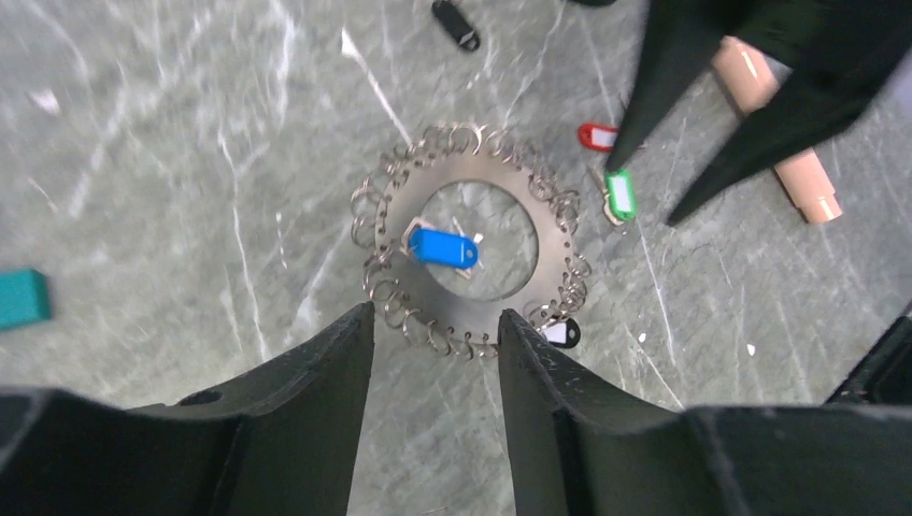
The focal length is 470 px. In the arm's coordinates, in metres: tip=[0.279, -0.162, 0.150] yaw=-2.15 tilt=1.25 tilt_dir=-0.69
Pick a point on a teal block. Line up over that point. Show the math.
Teal block: pixel (24, 284)
Spot straight below the gripper: (370, 365)
Error right in the image: about -0.169 m
Error up in the image: about 0.027 m
Image right, in the arm's axes = (cos(yaw), sin(yaw)) = (cos(-2.15), sin(-2.15)) = (-0.547, -0.837)
Image up, in the arm's axes = (-sin(yaw), cos(yaw)) = (0.837, -0.547)
Move = error right * image right + error up * image up = -0.169 * (-0.547, -0.837) + 0.027 * (0.837, -0.547) = (0.115, 0.127) m
Goal = tip + move = (0.279, -0.162) + (0.115, 0.127) = (0.394, -0.035) m
Length of the move = sqrt(0.115^2 + 0.127^2) = 0.171 m
Lined up to begin with (within 0.02 m)? 0.171 >= 0.02, so no
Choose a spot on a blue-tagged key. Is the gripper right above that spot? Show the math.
Blue-tagged key: pixel (438, 247)
Spot straight below the gripper: (370, 365)
Error right in the image: about 0.036 m
Error up in the image: about 0.073 m
Image right, in the arm's axes = (cos(yaw), sin(yaw)) = (cos(-2.15), sin(-2.15)) = (-0.547, -0.837)
Image up, in the arm's axes = (-sin(yaw), cos(yaw)) = (0.837, -0.547)
Move = error right * image right + error up * image up = 0.036 * (-0.547, -0.837) + 0.073 * (0.837, -0.547) = (0.041, -0.070) m
Goal = tip + move = (0.279, -0.162) + (0.041, -0.070) = (0.320, -0.232) m
Length of the move = sqrt(0.041^2 + (-0.070)^2) = 0.081 m
Lined up (within 0.02 m)? 0.081 >= 0.02, so no
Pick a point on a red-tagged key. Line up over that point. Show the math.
Red-tagged key: pixel (597, 134)
Spot straight below the gripper: (370, 365)
Error right in the image: about 0.167 m
Error up in the image: about 0.190 m
Image right, in the arm's axes = (cos(yaw), sin(yaw)) = (cos(-2.15), sin(-2.15)) = (-0.547, -0.837)
Image up, in the arm's axes = (-sin(yaw), cos(yaw)) = (0.837, -0.547)
Move = error right * image right + error up * image up = 0.167 * (-0.547, -0.837) + 0.190 * (0.837, -0.547) = (0.068, -0.244) m
Goal = tip + move = (0.279, -0.162) + (0.068, -0.244) = (0.347, -0.406) m
Length of the move = sqrt(0.068^2 + (-0.244)^2) = 0.253 m
Lined up to begin with (within 0.02 m)? 0.253 >= 0.02, so no
